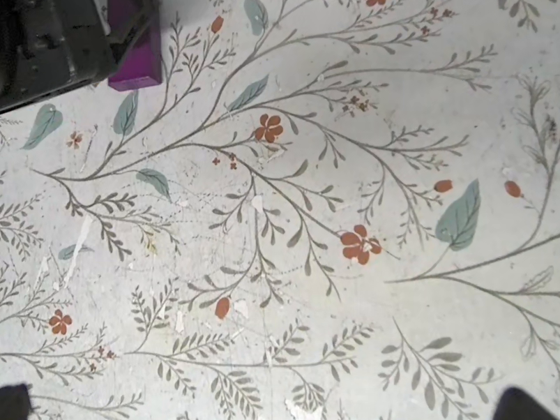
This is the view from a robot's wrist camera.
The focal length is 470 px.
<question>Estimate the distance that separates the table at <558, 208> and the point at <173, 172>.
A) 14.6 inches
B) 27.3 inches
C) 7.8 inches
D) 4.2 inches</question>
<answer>C</answer>
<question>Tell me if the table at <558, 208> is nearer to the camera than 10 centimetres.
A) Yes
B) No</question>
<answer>B</answer>
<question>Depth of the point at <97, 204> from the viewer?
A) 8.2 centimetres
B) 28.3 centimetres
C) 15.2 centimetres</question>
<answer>B</answer>
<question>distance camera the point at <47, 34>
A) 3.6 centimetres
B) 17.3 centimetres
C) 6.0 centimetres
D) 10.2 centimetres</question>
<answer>B</answer>
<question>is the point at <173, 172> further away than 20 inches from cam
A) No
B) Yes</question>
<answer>A</answer>
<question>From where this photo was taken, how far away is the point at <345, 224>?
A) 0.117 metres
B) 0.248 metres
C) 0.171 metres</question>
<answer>B</answer>
